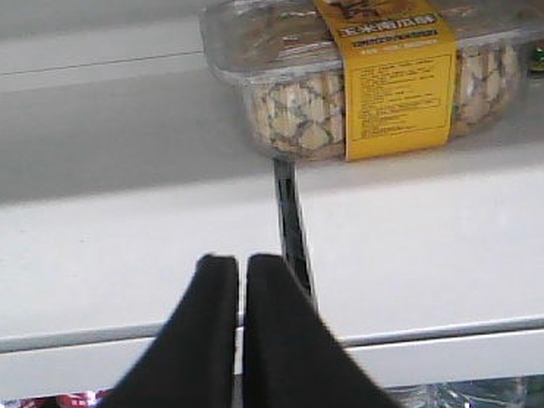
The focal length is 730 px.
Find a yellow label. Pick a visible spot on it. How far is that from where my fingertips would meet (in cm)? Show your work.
Where the fingertips would meet: at (247, 307), depth ≈ 12.0 cm
Yellow label: at (395, 40), depth ≈ 50.5 cm
Ahead = object depth - fingertip depth = 50.5 - 12.0 = 38.5 cm
Right of the fingertips ≈ 10.2 cm
Down from the fingertips ≈ -8.9 cm
Straight-line distance = √(ahead² + right² + down²) = √(38.5² + 10.2² + (-8.9)²) = 40.8 cm
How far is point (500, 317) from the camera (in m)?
0.39
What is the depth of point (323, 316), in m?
0.39
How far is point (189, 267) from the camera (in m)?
0.44
